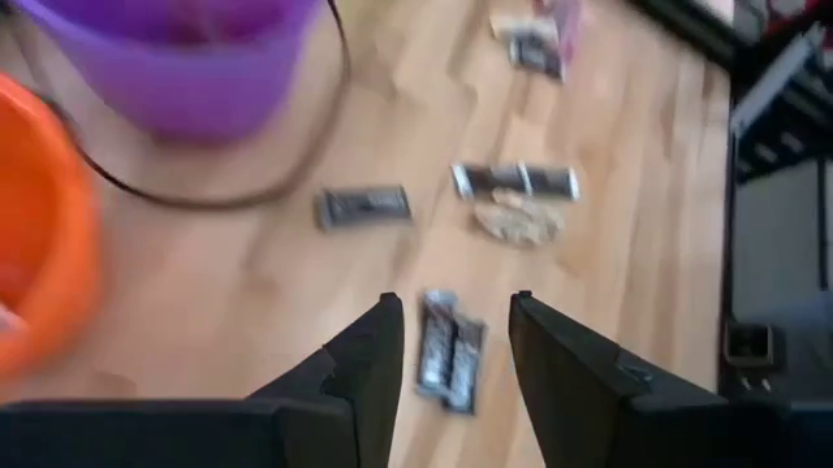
what's the side-to-side gap from the fingers to the orange bucket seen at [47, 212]
In centimeters, please. Return JSON. Positive means right. -> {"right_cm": -24.4}
find the forward offset of the orange bucket from the fingertips along the approach axis
In centimeters, please. Return JSON. -> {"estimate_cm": 15.3}
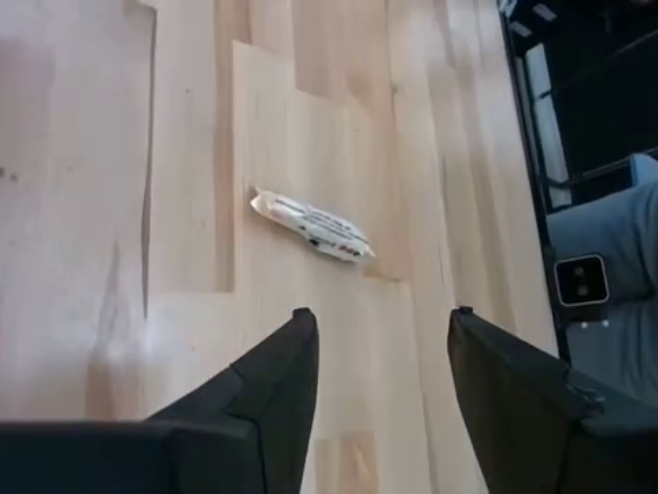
what's the side-to-side gap from the fingers to the white-wrapped candy
In centimeters, please. Return JSON. Count right as positive. -> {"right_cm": -1.9}
find the forward offset of the white-wrapped candy from the fingertips along the approach axis
In centimeters, please. Return JSON. -> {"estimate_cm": 15.3}
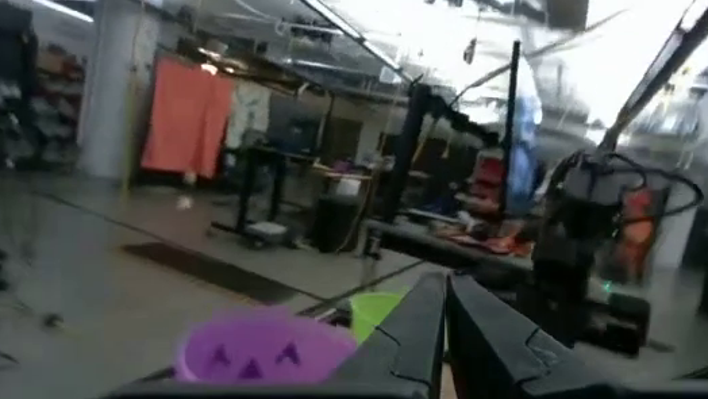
what's the side-to-side gap from the fingers to the purple bucket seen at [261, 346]
In centimeters, please. Return JSON. Count right as positive. -> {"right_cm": -16.5}
find the forward offset of the purple bucket from the fingertips along the approach axis
In centimeters, please. Return JSON. -> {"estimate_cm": 29.3}
